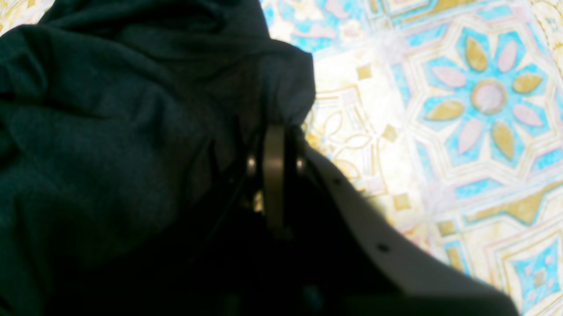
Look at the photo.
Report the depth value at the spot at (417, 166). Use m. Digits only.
0.116
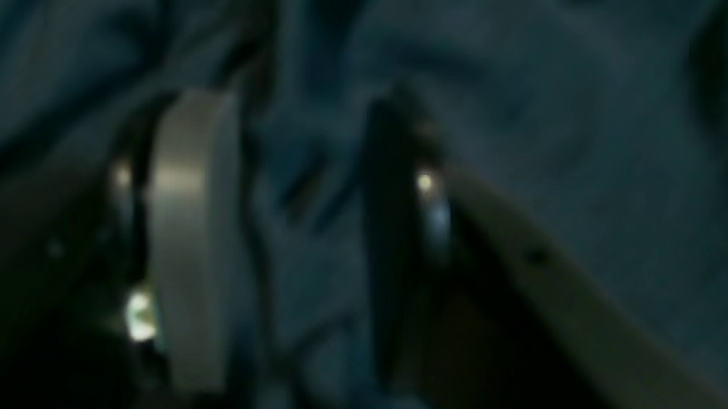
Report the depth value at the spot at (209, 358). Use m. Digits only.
0.093
